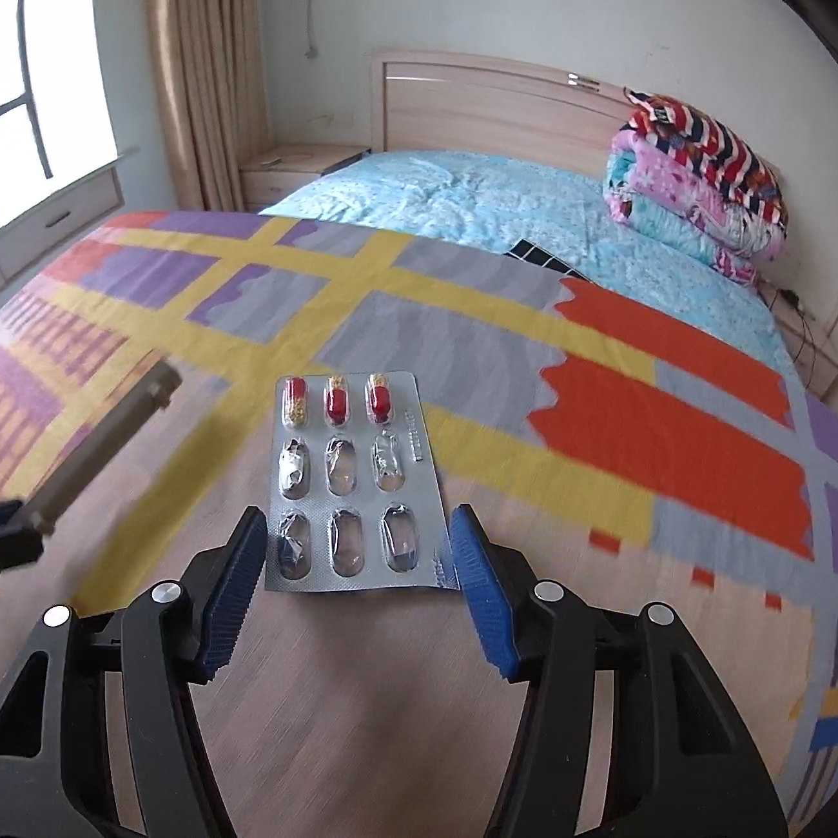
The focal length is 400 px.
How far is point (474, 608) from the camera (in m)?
0.09
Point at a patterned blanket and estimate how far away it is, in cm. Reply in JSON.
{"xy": [615, 443], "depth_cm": 14.1}
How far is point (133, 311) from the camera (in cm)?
21.4
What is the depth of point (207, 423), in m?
0.16
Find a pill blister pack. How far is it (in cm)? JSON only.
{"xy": [357, 516], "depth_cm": 12.9}
